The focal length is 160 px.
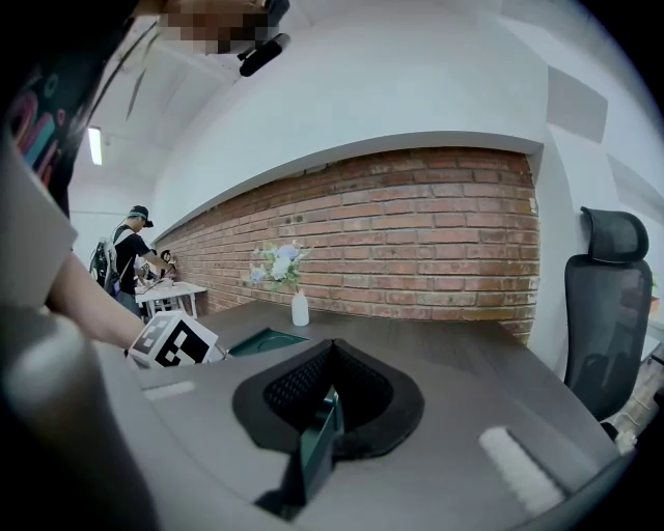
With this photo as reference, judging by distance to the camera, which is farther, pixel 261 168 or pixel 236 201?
pixel 236 201

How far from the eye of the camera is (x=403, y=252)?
1.831 feet

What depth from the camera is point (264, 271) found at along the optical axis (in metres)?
0.46

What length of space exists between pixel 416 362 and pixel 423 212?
491 mm

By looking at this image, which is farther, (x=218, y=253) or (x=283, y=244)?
(x=218, y=253)

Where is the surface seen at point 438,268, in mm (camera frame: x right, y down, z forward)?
(376, 18, 508)

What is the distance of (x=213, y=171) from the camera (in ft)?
2.70

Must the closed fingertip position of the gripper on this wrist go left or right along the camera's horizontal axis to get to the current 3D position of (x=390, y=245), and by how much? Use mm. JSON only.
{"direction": "right", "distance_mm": 221}

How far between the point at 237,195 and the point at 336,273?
88.9cm

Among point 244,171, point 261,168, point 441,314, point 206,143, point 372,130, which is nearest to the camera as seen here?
point 372,130

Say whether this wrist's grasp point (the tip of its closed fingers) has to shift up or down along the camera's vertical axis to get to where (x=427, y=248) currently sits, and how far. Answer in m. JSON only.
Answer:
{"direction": "up", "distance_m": 0.107}

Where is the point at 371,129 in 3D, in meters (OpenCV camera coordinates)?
(0.129, -0.463, 0.435)

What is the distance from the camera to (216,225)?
1.06m

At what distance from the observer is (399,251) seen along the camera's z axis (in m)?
0.56

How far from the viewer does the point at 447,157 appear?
45.5 centimetres

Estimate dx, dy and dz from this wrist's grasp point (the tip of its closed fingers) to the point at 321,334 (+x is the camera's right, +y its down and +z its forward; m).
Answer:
(-0.037, 0.182, 0.381)

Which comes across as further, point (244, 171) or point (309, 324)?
point (244, 171)

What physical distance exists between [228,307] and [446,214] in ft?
4.68

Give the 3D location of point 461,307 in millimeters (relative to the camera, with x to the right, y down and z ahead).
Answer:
(469, 165, 476)

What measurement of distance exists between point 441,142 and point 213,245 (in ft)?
5.09

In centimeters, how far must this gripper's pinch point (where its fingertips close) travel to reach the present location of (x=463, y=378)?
35.7

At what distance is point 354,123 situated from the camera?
45.6 centimetres

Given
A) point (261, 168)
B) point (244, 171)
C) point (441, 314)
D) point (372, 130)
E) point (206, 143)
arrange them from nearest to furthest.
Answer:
point (372, 130) → point (441, 314) → point (261, 168) → point (244, 171) → point (206, 143)

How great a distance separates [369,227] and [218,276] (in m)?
1.19

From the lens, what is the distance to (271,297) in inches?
32.81

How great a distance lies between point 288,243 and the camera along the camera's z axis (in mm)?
764

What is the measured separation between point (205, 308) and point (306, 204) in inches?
55.91
